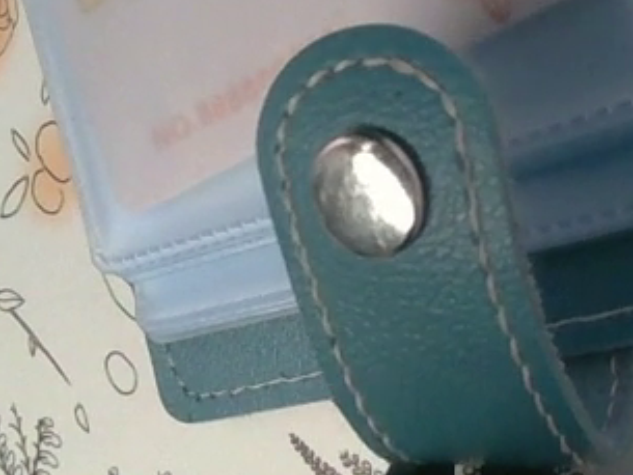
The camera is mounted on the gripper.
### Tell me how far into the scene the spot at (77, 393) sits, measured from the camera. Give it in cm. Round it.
14 centimeters

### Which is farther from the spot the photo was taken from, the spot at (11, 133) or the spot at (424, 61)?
the spot at (11, 133)

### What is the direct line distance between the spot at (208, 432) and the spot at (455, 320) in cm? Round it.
6 centimeters

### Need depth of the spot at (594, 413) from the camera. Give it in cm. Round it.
8 centimeters

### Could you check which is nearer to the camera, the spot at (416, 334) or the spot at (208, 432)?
the spot at (416, 334)

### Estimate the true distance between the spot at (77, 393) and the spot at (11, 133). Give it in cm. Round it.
4 centimeters

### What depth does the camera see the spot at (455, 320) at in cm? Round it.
7 centimeters

